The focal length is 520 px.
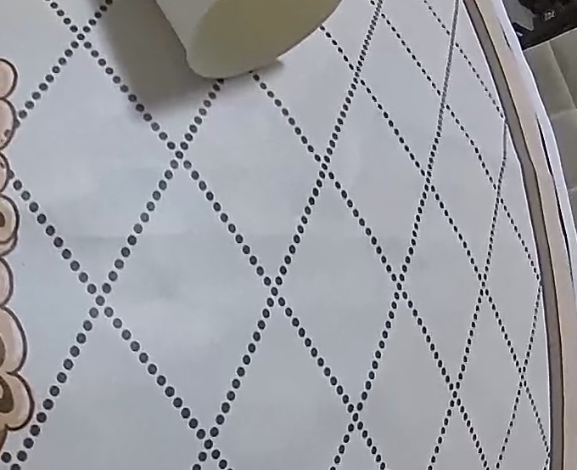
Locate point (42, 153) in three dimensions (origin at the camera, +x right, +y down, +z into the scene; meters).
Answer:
(-0.082, -0.031, 0.165)

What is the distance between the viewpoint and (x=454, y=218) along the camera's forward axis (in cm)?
27.0

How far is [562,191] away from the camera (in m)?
0.350

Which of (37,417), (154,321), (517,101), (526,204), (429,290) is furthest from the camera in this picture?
(517,101)

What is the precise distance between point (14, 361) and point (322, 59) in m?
0.193

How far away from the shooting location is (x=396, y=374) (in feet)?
0.735

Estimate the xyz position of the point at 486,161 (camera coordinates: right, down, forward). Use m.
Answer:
(0.122, -0.048, 0.302)

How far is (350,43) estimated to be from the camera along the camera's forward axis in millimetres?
263

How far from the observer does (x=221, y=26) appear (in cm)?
17.4

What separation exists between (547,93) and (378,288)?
0.813 meters

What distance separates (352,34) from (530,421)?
0.235 m

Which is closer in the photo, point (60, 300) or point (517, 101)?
point (60, 300)

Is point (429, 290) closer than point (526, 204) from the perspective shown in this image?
Yes

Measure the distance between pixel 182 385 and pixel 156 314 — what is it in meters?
0.026

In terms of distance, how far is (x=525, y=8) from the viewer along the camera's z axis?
2204 mm

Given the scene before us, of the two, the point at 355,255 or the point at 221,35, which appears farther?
the point at 355,255

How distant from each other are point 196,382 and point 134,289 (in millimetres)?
39

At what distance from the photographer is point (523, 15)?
2157 millimetres

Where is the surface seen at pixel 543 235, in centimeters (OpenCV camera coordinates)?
(17.3, -0.8, 32.2)

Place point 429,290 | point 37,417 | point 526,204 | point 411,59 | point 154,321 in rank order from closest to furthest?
point 37,417 → point 154,321 → point 429,290 → point 411,59 → point 526,204

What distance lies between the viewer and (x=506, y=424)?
26.4cm

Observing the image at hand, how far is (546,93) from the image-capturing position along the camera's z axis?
33.36 inches
